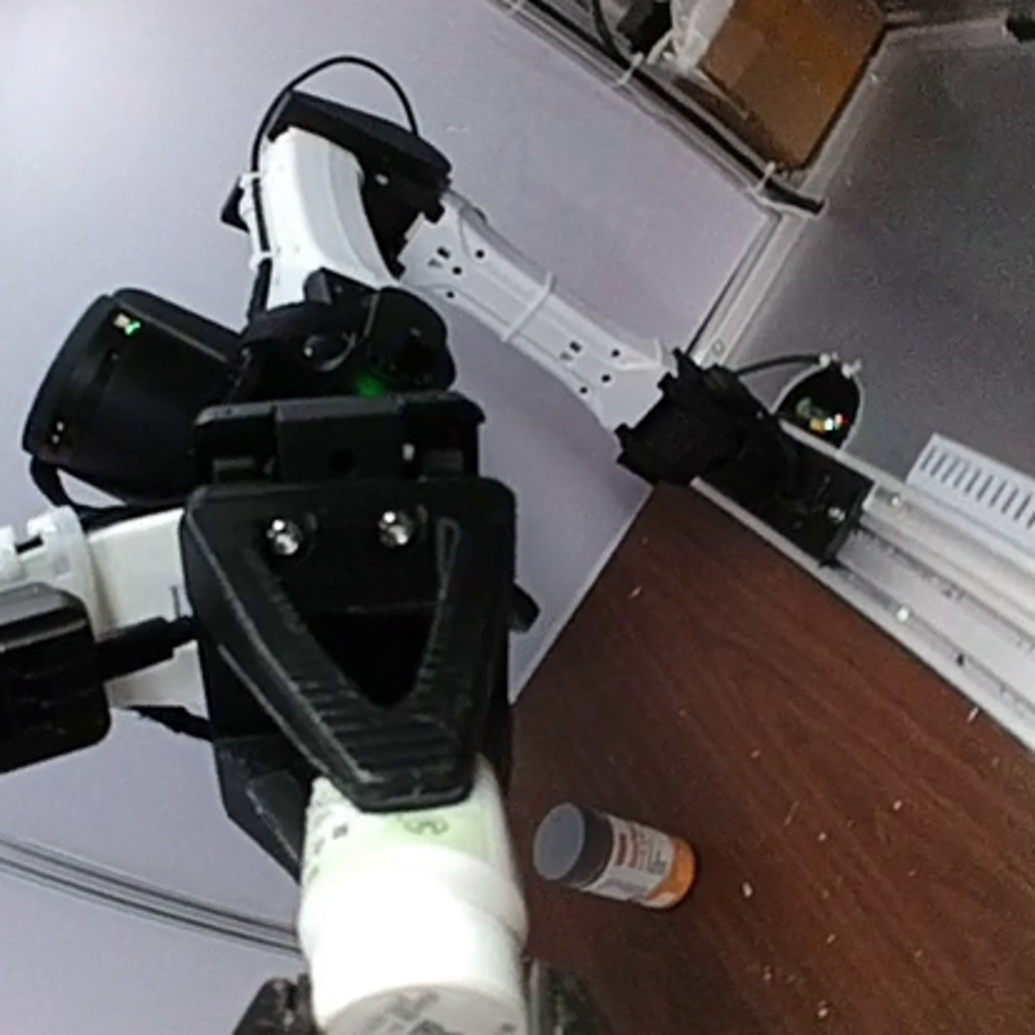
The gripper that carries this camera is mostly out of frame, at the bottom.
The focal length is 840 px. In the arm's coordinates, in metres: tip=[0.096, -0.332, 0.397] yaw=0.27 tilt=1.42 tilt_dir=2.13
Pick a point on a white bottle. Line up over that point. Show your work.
White bottle: pixel (413, 911)
Spot straight below the gripper: (419, 1016)
Error right in the picture ≈ 0.013 m
Error up in the picture ≈ 0.008 m
Picture right, in the arm's axes = (cos(yaw), sin(yaw)) = (cos(0.27), sin(0.27)) = (0.964, 0.267)
Picture up, in the arm's axes = (-sin(yaw), cos(yaw)) = (-0.267, 0.964)
Move = error right × picture right + error up × picture up = 0.013 × (0.964, 0.267) + 0.008 × (-0.267, 0.964) = (0.010, 0.011) m
Goal = tip + move = (0.096, -0.332) + (0.010, 0.011) = (0.106, -0.321) m
Length of the move = √(0.010² + 0.011²) = 0.015 m
Lined up before the move (within 0.02 m)? 0.015 < 0.02, so yes
